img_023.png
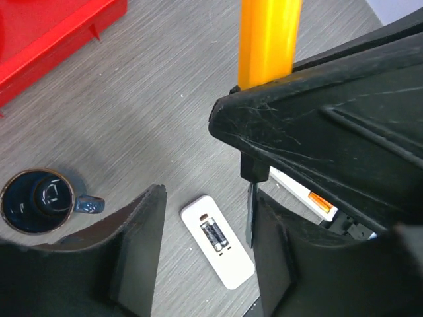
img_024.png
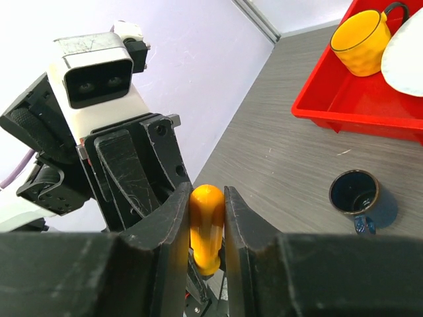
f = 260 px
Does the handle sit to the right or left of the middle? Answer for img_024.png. right
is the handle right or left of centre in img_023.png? left
